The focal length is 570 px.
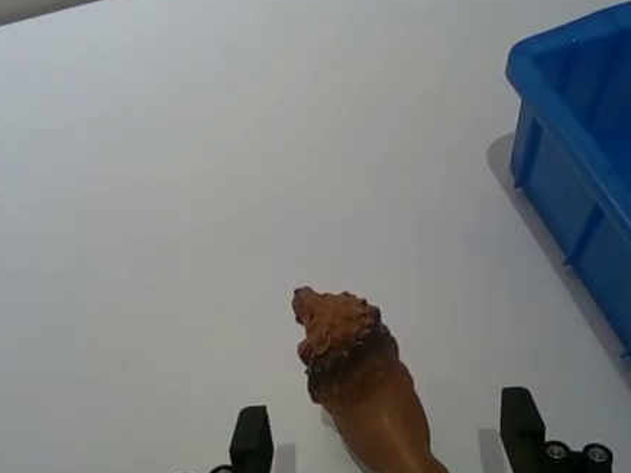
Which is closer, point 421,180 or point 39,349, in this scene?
point 39,349

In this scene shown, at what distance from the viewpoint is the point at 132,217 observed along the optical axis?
279 millimetres

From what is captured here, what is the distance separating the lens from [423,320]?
242 millimetres

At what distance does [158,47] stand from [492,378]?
0.257m

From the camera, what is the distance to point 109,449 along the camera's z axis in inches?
8.99

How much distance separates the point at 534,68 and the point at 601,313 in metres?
0.107

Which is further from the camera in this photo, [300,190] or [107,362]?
[300,190]

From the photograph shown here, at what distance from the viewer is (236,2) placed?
1.148ft

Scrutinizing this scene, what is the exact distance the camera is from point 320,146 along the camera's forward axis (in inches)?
11.47

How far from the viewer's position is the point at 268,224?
27.1cm

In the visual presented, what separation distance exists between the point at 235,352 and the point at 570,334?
0.141 meters

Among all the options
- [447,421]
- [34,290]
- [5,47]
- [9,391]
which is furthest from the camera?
[5,47]

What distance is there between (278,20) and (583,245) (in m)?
0.218

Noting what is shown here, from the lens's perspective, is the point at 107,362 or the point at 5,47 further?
the point at 5,47

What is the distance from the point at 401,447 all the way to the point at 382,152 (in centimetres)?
15.9

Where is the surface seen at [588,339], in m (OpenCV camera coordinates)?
(0.114, 0.043, 0.230)

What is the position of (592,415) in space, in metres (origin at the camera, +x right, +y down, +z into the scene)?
(0.109, 0.070, 0.215)

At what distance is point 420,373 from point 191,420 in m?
0.093

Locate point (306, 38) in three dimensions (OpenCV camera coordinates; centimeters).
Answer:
(-0.5, -11.5, 33.0)

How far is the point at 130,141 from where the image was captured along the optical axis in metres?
0.303

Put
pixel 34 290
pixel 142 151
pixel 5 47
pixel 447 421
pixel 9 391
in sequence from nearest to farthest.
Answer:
pixel 447 421
pixel 9 391
pixel 34 290
pixel 142 151
pixel 5 47

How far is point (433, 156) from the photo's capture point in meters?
0.282

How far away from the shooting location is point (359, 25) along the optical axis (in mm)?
331
